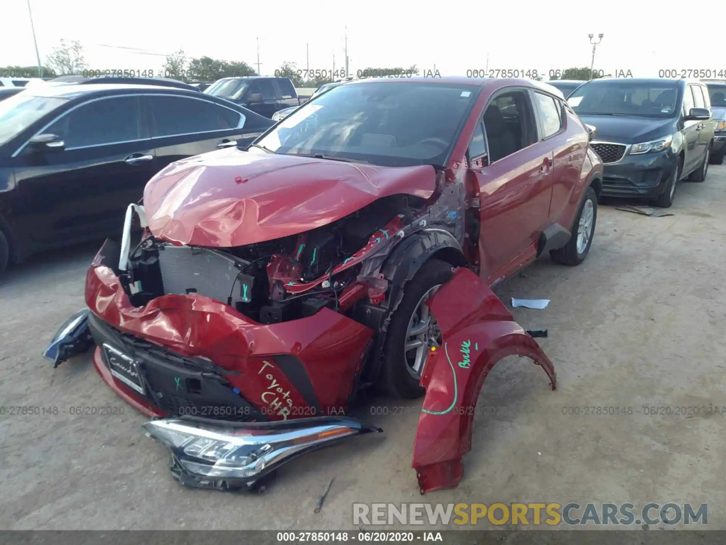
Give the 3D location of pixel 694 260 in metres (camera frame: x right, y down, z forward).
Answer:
(3.47, -0.13, 5.86)

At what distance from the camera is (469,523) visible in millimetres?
2414

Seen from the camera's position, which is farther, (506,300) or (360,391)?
(506,300)

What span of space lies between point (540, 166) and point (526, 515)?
2709 mm

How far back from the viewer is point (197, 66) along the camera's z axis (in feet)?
139

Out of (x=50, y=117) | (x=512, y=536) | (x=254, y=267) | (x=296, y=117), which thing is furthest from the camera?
(x=50, y=117)

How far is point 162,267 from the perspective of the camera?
10.4 feet

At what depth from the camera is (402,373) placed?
2988 mm

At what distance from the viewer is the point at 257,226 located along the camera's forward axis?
268 cm

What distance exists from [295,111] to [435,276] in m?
2.15

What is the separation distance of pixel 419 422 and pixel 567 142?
3240 mm

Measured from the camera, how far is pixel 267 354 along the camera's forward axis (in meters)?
2.44

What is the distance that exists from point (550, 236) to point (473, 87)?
56.9 inches

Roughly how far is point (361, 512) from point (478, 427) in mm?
884

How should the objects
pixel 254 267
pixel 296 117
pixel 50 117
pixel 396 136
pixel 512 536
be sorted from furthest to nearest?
pixel 50 117, pixel 296 117, pixel 396 136, pixel 254 267, pixel 512 536

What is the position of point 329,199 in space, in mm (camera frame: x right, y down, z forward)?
(-165, -365, 2793)

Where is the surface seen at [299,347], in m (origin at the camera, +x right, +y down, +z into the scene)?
(-0.28, 0.33, 2.46)

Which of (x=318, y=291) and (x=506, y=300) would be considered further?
(x=506, y=300)

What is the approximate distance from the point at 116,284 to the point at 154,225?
377 mm

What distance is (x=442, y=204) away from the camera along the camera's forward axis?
3.31 meters

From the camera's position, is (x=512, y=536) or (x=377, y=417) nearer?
(x=512, y=536)

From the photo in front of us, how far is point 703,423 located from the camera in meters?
3.12

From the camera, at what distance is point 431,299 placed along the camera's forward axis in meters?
2.99
